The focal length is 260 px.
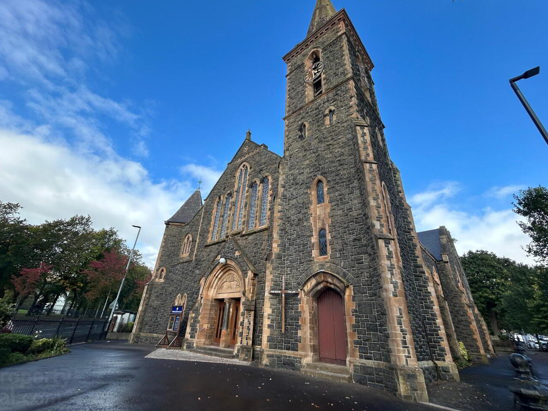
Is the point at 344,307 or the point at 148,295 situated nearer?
the point at 344,307

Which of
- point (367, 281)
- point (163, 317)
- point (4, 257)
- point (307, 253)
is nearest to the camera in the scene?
point (367, 281)

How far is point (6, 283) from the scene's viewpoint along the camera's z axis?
28324 mm

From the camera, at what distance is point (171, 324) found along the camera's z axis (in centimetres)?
1720

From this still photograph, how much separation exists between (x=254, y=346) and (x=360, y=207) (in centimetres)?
777

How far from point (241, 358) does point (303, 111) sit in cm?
1371

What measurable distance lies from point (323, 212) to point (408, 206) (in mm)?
4896

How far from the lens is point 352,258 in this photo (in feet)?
32.6

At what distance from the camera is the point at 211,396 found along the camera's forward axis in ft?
19.5

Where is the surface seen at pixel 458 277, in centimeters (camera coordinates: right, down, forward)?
(1654, 645, 2338)

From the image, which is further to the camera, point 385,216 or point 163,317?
point 163,317

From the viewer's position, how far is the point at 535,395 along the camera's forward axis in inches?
135

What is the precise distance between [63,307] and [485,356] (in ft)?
144

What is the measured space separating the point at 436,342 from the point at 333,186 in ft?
23.7

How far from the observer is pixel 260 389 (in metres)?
6.88

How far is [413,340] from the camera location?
809 cm

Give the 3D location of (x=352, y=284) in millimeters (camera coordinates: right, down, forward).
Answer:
(2892, 2893, 9531)

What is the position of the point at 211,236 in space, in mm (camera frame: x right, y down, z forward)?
(-4525, 2204, 18253)

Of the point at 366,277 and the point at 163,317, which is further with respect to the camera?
the point at 163,317

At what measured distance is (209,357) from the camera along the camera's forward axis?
12.1 metres

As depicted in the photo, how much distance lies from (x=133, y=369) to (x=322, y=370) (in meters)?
6.46

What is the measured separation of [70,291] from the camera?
108 feet

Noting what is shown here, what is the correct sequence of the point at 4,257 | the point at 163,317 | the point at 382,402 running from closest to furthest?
the point at 382,402 < the point at 163,317 < the point at 4,257
